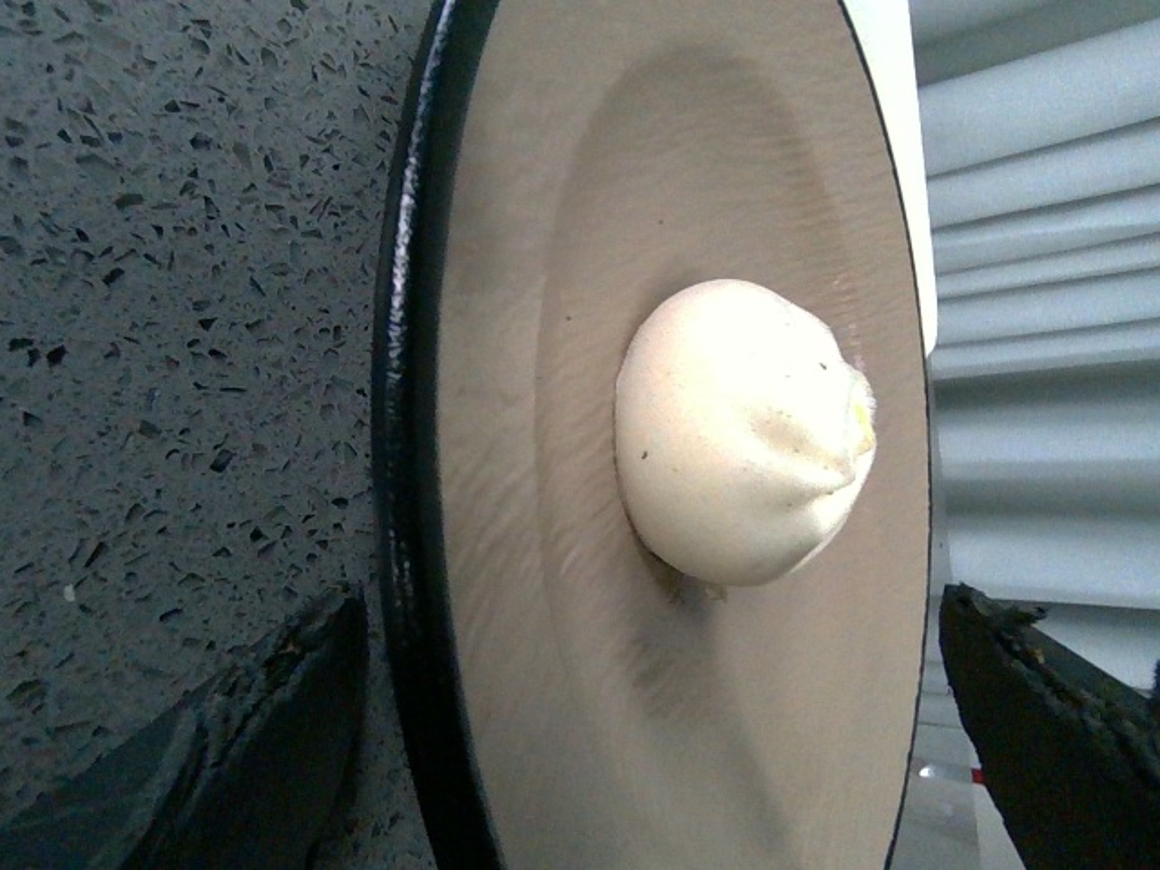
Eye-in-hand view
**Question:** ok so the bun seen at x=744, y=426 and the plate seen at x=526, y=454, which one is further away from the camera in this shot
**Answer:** bun

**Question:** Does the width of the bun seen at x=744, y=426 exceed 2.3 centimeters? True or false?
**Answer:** True

